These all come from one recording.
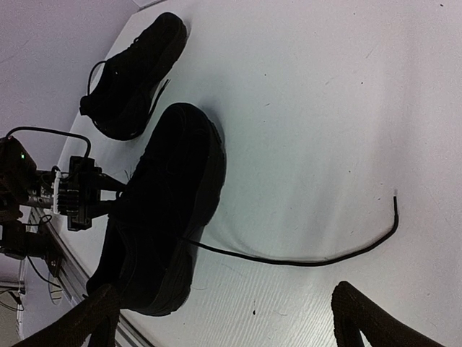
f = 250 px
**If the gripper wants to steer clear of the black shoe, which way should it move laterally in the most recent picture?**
right

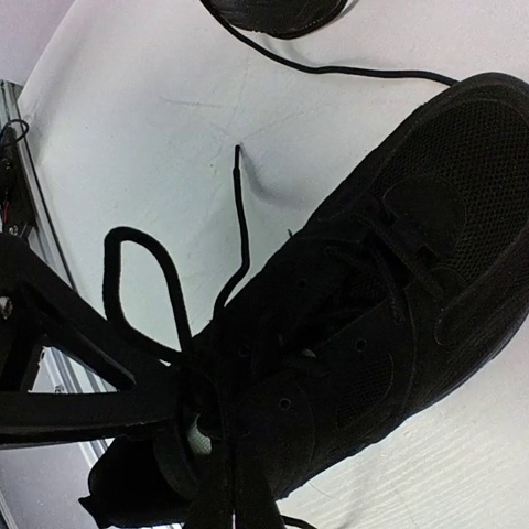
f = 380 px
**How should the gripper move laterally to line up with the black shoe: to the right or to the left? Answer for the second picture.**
right

